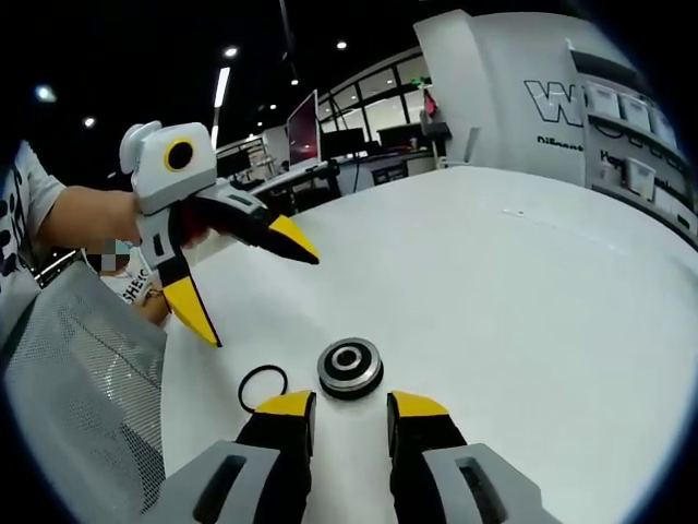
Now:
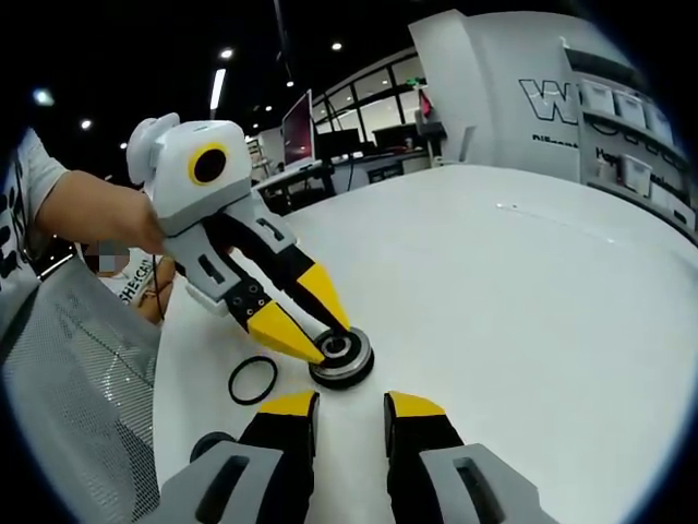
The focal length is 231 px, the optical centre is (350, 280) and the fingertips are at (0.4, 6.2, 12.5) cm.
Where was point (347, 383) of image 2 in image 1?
[357, 394]
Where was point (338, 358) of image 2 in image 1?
[349, 371]
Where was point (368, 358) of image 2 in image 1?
[378, 370]
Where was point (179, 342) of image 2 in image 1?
[187, 347]
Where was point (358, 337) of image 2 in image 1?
[368, 350]
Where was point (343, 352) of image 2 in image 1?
[353, 364]
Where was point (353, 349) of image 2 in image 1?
[364, 362]
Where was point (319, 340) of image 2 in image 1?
[329, 351]
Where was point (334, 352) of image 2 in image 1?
[344, 364]
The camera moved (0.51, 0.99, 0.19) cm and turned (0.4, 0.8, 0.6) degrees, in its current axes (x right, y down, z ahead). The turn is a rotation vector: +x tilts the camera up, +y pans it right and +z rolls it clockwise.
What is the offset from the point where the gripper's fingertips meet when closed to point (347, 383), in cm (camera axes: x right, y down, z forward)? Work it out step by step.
Same point in image 1: (357, 394)
Lens distortion: too large to triangulate
Depth by eye ≈ 13.2 cm
Right of the camera ≈ -0.2 cm
Down from the camera ≈ 6.3 cm
From the fingertips = (right, down, depth) - fingertips = (-0.2, 6.3, 13.2) - (0.4, 6.2, 12.5) = (-0.6, 0.1, 0.7) cm
Between the fingers? maybe
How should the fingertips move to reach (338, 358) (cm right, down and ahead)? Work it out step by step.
Same point in image 1: (349, 371)
Lens distortion: too large to triangulate
Depth by eye ≈ 13.4 cm
Right of the camera ≈ -0.7 cm
Down from the camera ≈ 4.7 cm
From the fingertips = (right, down, depth) - fingertips = (-0.7, 4.7, 13.4) - (0.4, 6.2, 12.5) = (-1.1, -1.5, 0.9) cm
Between the fingers? maybe
